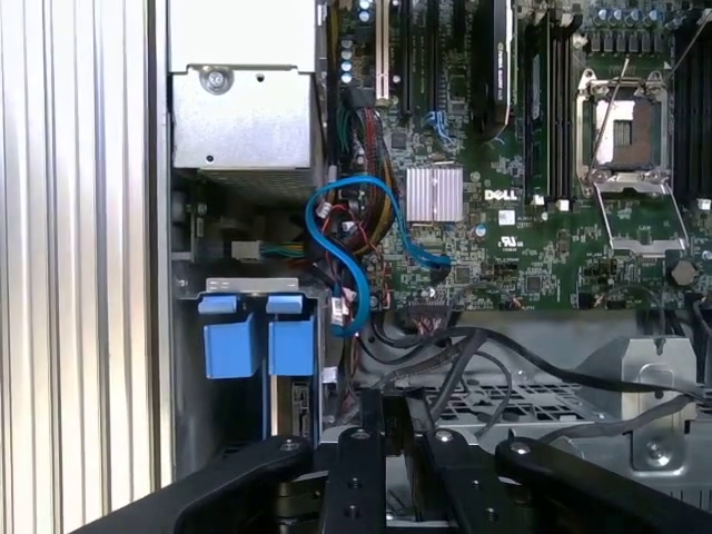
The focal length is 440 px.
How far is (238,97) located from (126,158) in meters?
0.206

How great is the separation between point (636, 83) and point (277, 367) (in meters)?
0.358

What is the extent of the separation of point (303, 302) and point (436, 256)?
0.161 m

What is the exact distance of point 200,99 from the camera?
198 millimetres

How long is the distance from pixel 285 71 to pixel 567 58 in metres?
0.255

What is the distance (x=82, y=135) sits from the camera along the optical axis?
1.158ft

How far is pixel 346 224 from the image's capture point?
0.305 metres

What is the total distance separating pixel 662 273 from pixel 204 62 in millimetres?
373

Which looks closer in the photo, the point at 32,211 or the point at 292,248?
the point at 292,248

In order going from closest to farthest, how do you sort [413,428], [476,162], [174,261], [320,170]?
1. [413,428]
2. [174,261]
3. [320,170]
4. [476,162]

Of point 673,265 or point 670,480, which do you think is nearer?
point 670,480

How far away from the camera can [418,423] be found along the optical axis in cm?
13.1

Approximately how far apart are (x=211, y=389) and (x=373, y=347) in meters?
0.136

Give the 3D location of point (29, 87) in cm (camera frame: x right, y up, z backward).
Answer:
(-26.2, 14.9, -35.0)

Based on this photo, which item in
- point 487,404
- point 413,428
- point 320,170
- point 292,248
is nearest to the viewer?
point 413,428

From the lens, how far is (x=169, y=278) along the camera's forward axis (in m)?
0.202

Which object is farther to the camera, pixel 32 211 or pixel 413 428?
pixel 32 211

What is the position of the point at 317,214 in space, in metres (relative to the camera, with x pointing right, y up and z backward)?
(-0.026, 0.041, -0.308)

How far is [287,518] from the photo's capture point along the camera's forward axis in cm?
10.6

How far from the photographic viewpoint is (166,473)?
20.3cm

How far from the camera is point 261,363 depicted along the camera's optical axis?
22.9 centimetres

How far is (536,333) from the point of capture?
0.368 meters

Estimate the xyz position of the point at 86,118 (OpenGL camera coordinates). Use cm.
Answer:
(-21.8, 12.5, -35.3)
